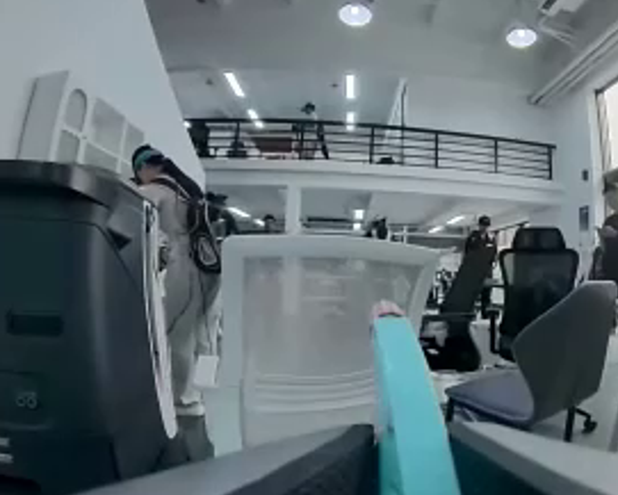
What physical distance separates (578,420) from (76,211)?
2.247m

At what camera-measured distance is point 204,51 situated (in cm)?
565.0

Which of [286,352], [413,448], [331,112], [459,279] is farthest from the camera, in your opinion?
[331,112]

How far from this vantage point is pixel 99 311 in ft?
2.351

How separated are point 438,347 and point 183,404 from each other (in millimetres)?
1432

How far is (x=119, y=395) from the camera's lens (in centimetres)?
74.7

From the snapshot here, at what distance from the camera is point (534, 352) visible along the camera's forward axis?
28.51 inches

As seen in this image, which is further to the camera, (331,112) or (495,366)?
(331,112)

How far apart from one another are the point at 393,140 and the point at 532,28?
2.866m

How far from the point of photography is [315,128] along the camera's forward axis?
571.6 cm

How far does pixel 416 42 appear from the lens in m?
5.198

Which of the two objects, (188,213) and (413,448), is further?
(188,213)

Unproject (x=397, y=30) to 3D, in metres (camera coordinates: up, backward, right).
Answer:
(3.755, -5.210, 1.370)

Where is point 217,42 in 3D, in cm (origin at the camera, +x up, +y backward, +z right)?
(352.3, -559.9, -170.6)

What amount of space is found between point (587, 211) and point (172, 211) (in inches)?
218.89

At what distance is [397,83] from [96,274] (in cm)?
624.4

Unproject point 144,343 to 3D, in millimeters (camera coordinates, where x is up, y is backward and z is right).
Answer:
(-256, -925, -455)

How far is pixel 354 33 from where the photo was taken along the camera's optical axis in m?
5.342

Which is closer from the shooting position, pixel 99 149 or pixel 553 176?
pixel 99 149

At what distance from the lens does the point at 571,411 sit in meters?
0.858

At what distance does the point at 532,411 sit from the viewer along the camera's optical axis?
72.5 centimetres

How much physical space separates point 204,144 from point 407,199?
3.637 meters

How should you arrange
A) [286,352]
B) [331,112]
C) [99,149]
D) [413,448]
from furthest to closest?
[331,112] → [99,149] → [286,352] → [413,448]
